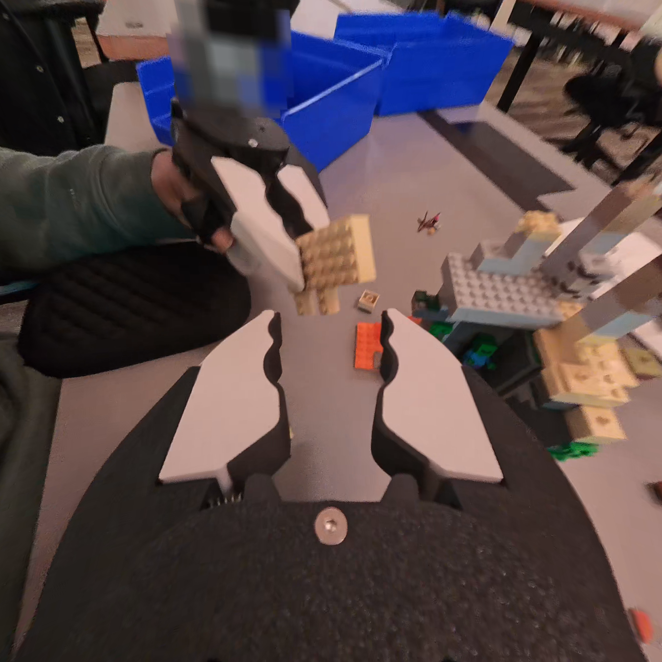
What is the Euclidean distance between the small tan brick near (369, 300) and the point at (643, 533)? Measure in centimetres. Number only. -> 26.3
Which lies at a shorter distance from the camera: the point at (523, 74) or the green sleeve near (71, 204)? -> green sleeve near (71, 204)
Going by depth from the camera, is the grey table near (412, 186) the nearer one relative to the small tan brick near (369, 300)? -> No
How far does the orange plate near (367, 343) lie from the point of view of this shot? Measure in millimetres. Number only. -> 258
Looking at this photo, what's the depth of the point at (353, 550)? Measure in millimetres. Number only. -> 47
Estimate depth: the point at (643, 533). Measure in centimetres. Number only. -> 19.4
